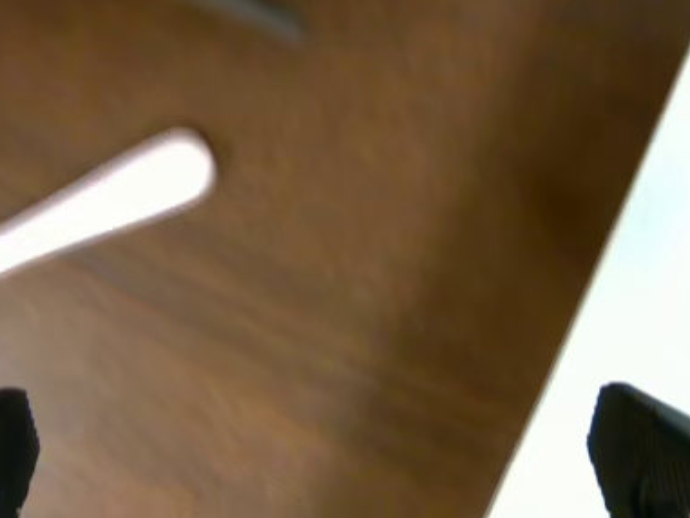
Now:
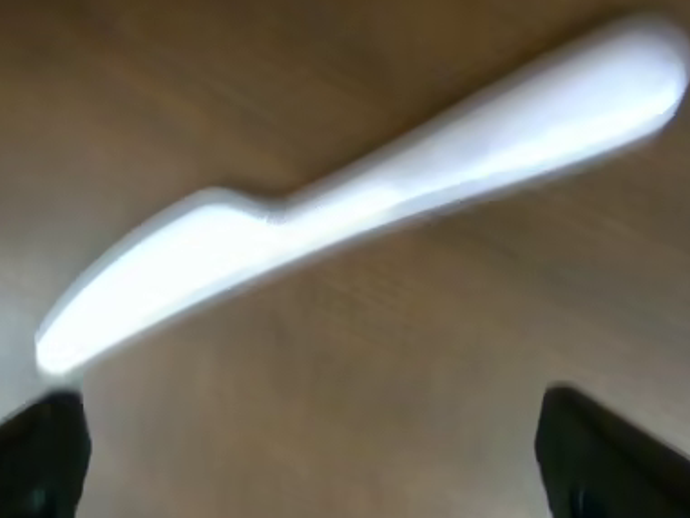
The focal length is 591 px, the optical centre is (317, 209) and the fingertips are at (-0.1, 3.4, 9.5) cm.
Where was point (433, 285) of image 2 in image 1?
[74, 295]
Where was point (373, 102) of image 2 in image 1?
[37, 173]
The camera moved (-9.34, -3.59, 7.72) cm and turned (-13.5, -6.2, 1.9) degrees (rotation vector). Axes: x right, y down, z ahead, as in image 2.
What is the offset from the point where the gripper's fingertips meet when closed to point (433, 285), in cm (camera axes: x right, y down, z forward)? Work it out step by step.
Match in image 1: (74, 295)
Lens distortion: small
Corrected for the turn = (74, 295) rotated by (13.5, 6.2, -1.9) degrees = (148, 161)
Shift in x = 148 - 433 = -285 px
Pixels from centre = 148 - 317 = -169 px
Depth = (focal length * move right - pixels from centre * move ahead) / shift = (591 * (-9.34) - (-169) * 7.72) / (-285) = (-5519.94 - (-1304.68)) / (-285) = -4215.26 / (-285) = 14.8 cm
Right of the camera = (x - centre x) * depth / focal length = (433 - 317) * 14.8 / 591 = 2.9 cm
Down from the camera = (y - centre y) * depth / focal length = (285 - 209) * 14.8 / 591 = 1.9 cm
Offset = (right, down, depth) - fingertips = (2.9, 1.9, 14.8) - (-0.1, 3.4, 9.5) = (3.0, -1.5, 5.3) cm
Between the fingers? no
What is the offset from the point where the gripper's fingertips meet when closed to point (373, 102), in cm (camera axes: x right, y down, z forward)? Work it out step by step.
Match in image 1: (37, 173)
Lens distortion: small
Corrected for the turn = (37, 173) rotated by (13.5, 6.2, -1.9) degrees = (99, 42)
Shift in x = 99 - 373 = -274 px
Pixels from centre = 99 - 317 = -218 px
Depth = (focal length * move right - pixels from centre * move ahead) / shift = (591 * (-9.34) - (-218) * 7.72) / (-274) = (-5519.94 - (-1682.96)) / (-274) = -3836.98 / (-274) = 14.0 cm
Right of the camera = (x - centre x) * depth / focal length = (373 - 317) * 14.0 / 591 = 1.3 cm
Down from the camera = (y - centre y) * depth / focal length = (102 - 209) * 14.0 / 591 = -2.5 cm
Offset = (right, down, depth) - fingertips = (1.3, -2.5, 14.0) - (-0.1, 3.4, 9.5) = (1.4, -5.9, 4.5) cm
Between the fingers? no
